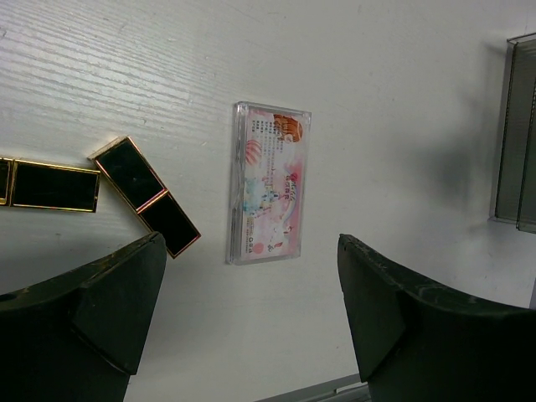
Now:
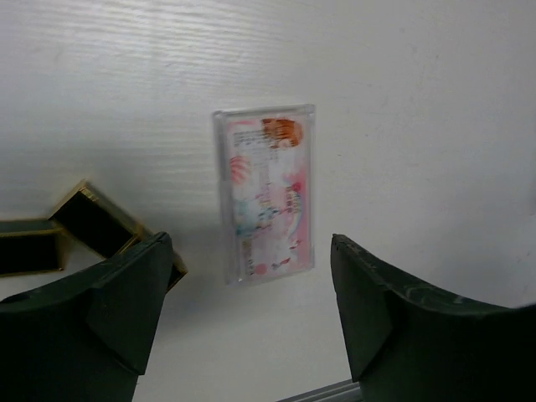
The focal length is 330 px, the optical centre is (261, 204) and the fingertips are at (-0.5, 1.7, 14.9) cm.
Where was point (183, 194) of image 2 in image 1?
[202, 167]
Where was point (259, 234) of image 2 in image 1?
[260, 214]
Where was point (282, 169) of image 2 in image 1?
[285, 160]
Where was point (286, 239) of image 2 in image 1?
[281, 223]
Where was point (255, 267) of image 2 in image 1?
[254, 245]
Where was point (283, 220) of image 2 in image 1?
[281, 205]
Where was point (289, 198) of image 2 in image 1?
[287, 186]
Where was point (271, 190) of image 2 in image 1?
[274, 176]
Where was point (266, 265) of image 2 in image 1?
[263, 245]
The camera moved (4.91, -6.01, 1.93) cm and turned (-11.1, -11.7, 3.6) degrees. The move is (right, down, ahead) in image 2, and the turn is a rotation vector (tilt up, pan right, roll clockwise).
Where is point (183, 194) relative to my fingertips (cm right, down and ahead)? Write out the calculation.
Same point in image 1: (202, 167)
Lens distortion: small
Corrected for the turn = (202, 167) rotated by (11.1, 11.7, -3.6) degrees = (265, 103)
Disparity in y = 103 − 194 = -91 px
Pixels from centre = 103 − 204 = -101 px
Depth = (focal length × move down − pixels from centre × move ahead) ÷ disparity = (330 × (-6.01) − (-101) × 1.93) ÷ (-91) = (-1983.3 − (-194.93)) ÷ (-91) = -1788.37 ÷ (-91) = 19.7 cm
Right of the camera = (x − centre x) × depth ÷ focal length = (183 − 261) × 19.7 ÷ 330 = -4.7 cm
Down from the camera = (y − centre y) × depth ÷ focal length = (194 − 204) × 19.7 ÷ 330 = -0.6 cm
Offset = (right, down, depth) − fingertips = (-4.7, -0.6, 19.7) − (-0.5, 1.7, 14.9) = (-4.2, -2.3, 4.8) cm
Would the fingertips close on that exact spot? no
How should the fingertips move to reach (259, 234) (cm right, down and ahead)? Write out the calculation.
Same point in image 1: (260, 214)
Lens distortion: small
Corrected for the turn = (260, 214) rotated by (11.1, 11.7, -3.6) degrees = (328, 147)
Disparity in y = 147 − 234 = -87 px
Pixels from centre = 147 − 204 = -57 px
Depth = (focal length × move down − pixels from centre × move ahead) ÷ disparity = (330 × (-6.01) − (-57) × 1.93) ÷ (-87) = (-1983.3 − (-110.01)) ÷ (-87) = -1873.29 ÷ (-87) = 21.5 cm
Right of the camera = (x − centre x) × depth ÷ focal length = (259 − 261) × 21.5 ÷ 330 = -0.1 cm
Down from the camera = (y − centre y) × depth ÷ focal length = (234 − 204) × 21.5 ÷ 330 = 2.0 cm
Offset = (right, down, depth) − fingertips = (-0.1, 2.0, 21.5) − (-0.5, 1.7, 14.9) = (0.4, 0.3, 6.6) cm
Would the fingertips close on that exact spot? no
